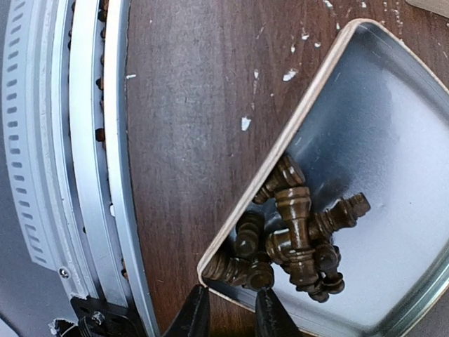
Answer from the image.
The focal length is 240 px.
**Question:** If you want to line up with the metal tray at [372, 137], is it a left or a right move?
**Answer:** Confirmed: right.

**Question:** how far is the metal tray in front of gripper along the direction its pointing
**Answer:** 4.3 cm or so.

